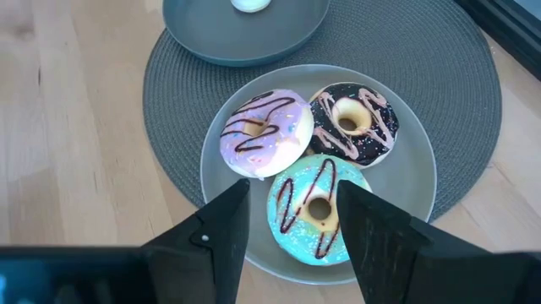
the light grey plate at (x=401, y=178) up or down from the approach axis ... down
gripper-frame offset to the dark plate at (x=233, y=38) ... 5 centimetres to the left; 7 centimetres up; 25 centimetres forward
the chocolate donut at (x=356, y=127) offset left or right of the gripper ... 6 centimetres to the right
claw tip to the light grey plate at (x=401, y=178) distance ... 16 centimetres
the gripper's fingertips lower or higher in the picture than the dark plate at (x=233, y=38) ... lower
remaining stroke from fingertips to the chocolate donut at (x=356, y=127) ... 14 centimetres
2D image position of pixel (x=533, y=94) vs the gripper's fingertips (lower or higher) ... higher
